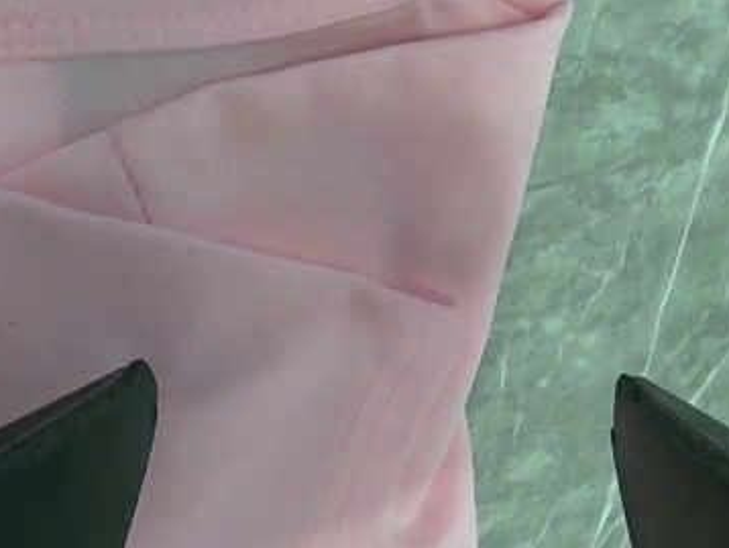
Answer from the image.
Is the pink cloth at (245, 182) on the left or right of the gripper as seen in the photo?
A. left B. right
A.
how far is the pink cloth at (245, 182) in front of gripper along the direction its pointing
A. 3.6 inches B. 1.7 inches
B.
